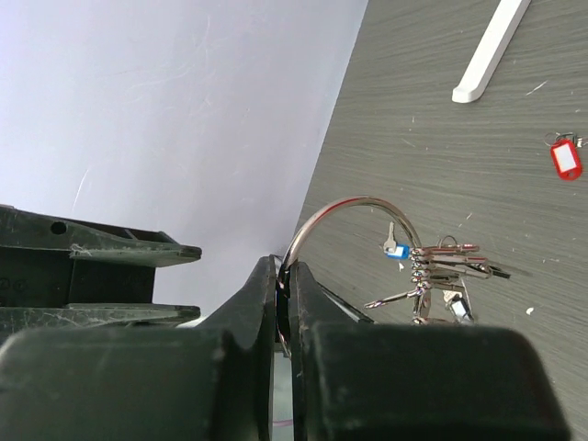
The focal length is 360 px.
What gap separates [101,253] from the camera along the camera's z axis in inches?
7.45

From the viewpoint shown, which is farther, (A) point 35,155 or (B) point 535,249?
(A) point 35,155

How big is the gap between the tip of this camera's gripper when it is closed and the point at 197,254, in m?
0.061

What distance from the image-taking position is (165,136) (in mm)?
707

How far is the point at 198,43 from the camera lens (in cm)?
69.1

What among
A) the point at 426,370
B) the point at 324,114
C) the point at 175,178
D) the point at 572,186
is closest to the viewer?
the point at 426,370

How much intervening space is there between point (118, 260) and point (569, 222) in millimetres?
434

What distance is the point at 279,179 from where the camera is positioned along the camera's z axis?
2.780 ft

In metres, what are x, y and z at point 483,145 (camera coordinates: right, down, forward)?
(0.262, -0.106, 0.481)

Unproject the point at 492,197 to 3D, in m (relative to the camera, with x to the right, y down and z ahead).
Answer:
(0.260, -0.035, 0.456)

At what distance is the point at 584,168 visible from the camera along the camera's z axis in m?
0.379

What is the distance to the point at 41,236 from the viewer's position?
0.191 metres

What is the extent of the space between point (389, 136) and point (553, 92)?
0.835 ft

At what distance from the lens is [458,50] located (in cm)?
54.7

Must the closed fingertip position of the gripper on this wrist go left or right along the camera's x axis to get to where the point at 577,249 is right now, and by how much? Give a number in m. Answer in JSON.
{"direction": "right", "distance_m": 0.301}

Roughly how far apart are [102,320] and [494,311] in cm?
42.1

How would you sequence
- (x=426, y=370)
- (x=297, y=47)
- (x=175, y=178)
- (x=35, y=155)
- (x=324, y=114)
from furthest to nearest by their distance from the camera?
(x=324, y=114), (x=297, y=47), (x=175, y=178), (x=35, y=155), (x=426, y=370)

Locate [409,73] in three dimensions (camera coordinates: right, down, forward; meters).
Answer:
(0.210, -0.263, 0.626)

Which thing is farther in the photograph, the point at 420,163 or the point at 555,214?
the point at 420,163

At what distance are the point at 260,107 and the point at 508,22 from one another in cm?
47.1

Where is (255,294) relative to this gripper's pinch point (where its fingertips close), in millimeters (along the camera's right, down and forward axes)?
(-7, 2, -47)

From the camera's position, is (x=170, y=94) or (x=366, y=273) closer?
(x=366, y=273)

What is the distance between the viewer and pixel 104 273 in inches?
8.73

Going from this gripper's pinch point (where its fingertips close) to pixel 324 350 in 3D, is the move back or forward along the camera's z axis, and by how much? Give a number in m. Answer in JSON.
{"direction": "back", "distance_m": 0.110}

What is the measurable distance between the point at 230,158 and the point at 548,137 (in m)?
0.563

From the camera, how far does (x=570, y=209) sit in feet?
1.255

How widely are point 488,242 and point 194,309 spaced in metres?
0.394
